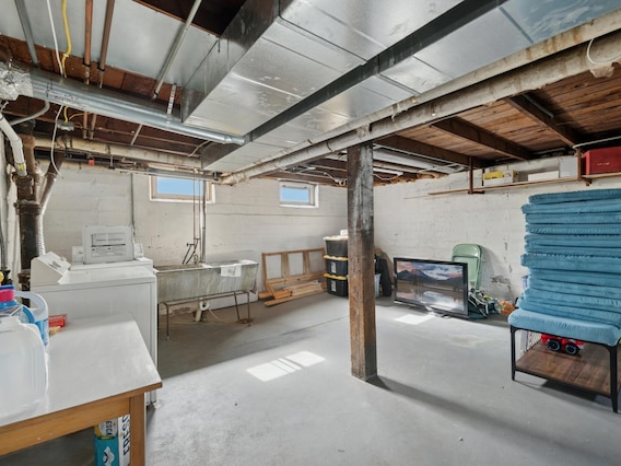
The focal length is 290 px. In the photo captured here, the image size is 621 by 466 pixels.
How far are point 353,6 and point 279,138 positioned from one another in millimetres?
1588

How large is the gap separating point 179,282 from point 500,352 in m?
3.87

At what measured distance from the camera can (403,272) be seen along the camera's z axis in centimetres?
496

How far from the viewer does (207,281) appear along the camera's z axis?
4060 millimetres

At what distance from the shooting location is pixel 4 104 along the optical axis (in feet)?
6.37

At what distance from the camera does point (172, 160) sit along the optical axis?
3.68 metres

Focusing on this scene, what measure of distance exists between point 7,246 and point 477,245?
227 inches

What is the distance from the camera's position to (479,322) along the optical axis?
4049 mm

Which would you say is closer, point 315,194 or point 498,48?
point 498,48

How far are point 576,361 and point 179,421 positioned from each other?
3.38 m

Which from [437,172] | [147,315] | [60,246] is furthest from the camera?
[437,172]

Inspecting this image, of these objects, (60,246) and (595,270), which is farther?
(60,246)

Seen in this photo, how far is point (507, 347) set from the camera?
10.4ft

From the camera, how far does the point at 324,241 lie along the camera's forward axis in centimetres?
654

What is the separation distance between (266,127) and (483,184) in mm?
3583

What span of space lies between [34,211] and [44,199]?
29.2 inches

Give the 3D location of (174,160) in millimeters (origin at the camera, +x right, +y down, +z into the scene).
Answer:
(-1698, -913, 3701)

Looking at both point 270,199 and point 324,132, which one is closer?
point 324,132

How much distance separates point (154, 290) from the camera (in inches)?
88.7

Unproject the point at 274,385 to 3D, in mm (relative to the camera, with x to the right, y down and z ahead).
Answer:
(-301, 1318, 2523)

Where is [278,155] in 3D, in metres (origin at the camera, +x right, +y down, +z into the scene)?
(-0.35, -0.85, 3.21)

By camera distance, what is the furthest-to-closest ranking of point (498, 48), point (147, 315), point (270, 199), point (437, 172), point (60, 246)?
point (270, 199) → point (437, 172) → point (60, 246) → point (147, 315) → point (498, 48)

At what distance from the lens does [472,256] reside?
15.7 ft
